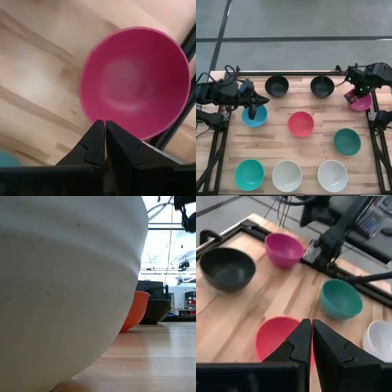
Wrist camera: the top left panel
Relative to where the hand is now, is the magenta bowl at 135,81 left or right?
right

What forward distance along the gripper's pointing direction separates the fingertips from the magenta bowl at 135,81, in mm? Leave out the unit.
191

